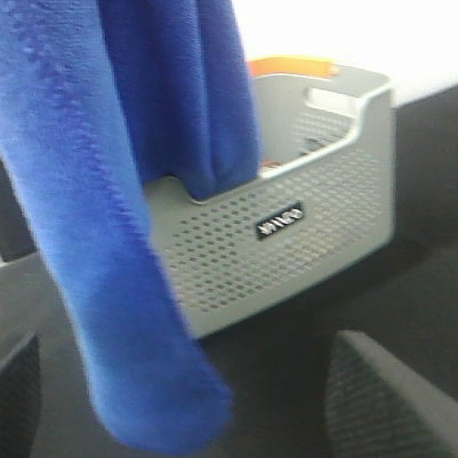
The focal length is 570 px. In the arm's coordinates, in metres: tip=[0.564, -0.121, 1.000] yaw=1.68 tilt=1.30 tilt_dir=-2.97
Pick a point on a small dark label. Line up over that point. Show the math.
Small dark label: at (280, 222)
Where the gripper would land: below the picture
Offset right in the picture ≈ 0.048 m
Offset up in the picture ≈ 0.318 m
Picture right, in the arm's axes = (cos(yaw), sin(yaw)) = (cos(1.68), sin(1.68)) = (-0.109, 0.994)
Picture up, in the arm's axes = (-sin(yaw), cos(yaw)) = (-0.994, -0.109)
Move = offset right × picture right + offset up × picture up = 0.048 × (-0.109, 0.994) + 0.318 × (-0.994, -0.109) = (-0.321, 0.013) m
Goal = tip + move = (0.564, -0.121) + (-0.321, 0.013) = (0.243, -0.108) m
Length of the move = √((-0.321)² + 0.013²) = 0.321 m
Lined up before the move (within 0.02 m)? 0.321 ≥ 0.02, so no
